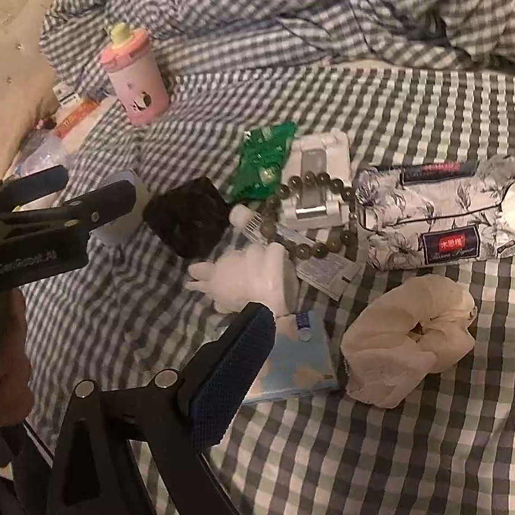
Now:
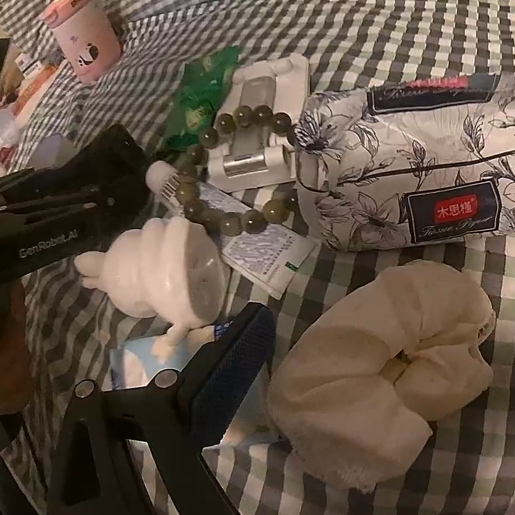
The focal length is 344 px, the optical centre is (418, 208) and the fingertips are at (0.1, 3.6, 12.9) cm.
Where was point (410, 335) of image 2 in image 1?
[425, 314]
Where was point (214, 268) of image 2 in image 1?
[292, 279]
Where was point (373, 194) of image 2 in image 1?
[403, 233]
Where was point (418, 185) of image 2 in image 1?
[429, 229]
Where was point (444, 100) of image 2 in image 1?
[445, 176]
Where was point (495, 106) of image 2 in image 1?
[477, 178]
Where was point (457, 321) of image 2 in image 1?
[452, 308]
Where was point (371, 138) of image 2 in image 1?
[401, 200]
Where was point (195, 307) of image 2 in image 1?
[286, 301]
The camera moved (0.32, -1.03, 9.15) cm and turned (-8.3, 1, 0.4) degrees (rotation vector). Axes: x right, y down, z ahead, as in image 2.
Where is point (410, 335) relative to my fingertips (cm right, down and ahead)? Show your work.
In image 1: (425, 314)
Lens distortion: small
Without the rotation = (425, 314) rotated by (8.3, -1, -0.4) degrees = (419, 261)
Parallax in y = 261 - 335 = -74 px
Pixels from centre = 261 - 208 = 53 px
Depth = (focal length × move down - pixels from centre × move ahead) / parallax = (344 × (-1.03) - 53 × 9.15) / (-74) = (-354.32 - 484.95) / (-74) = -839.27 / (-74) = 11.3 cm
Right of the camera ≈ -0.3 cm
Down from the camera ≈ 4.4 cm
From the fingertips = (right, down, depth) - fingertips = (-0.3, 4.4, 11.3) - (0.1, 3.6, 12.9) = (-0.4, 0.8, -1.6) cm
If I closed now, would that point be between the fingertips? yes
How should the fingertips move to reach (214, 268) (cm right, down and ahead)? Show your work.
In image 1: (292, 279)
Lens distortion: too large to triangulate
Estimated depth ≈ 13.5 cm
Right of the camera ≈ -9.3 cm
Down from the camera ≈ 2.7 cm
From the fingertips = (right, down, depth) - fingertips = (-9.3, 2.7, 13.5) - (0.1, 3.6, 12.9) = (-9.4, -0.9, 0.6) cm
If I closed now, would that point be between the fingertips? no
